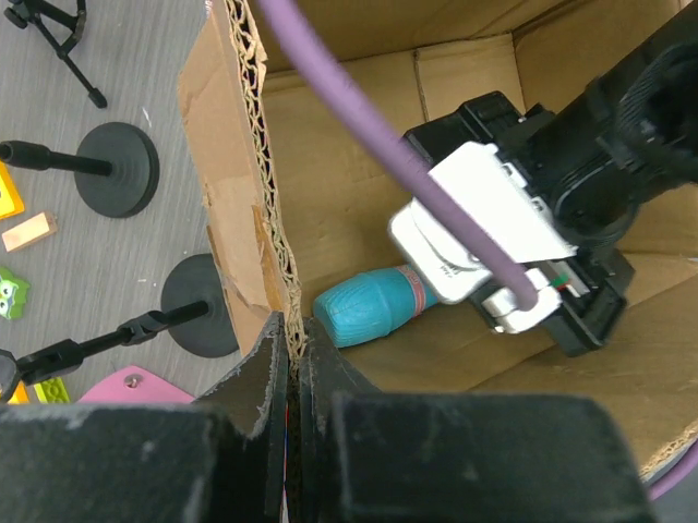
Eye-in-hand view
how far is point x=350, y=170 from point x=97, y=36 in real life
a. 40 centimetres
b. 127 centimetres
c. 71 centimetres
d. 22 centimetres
a
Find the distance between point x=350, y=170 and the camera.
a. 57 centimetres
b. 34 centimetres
b
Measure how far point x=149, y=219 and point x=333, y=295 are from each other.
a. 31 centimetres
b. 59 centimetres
a
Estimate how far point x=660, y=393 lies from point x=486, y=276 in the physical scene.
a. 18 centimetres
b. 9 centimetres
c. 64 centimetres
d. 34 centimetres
b
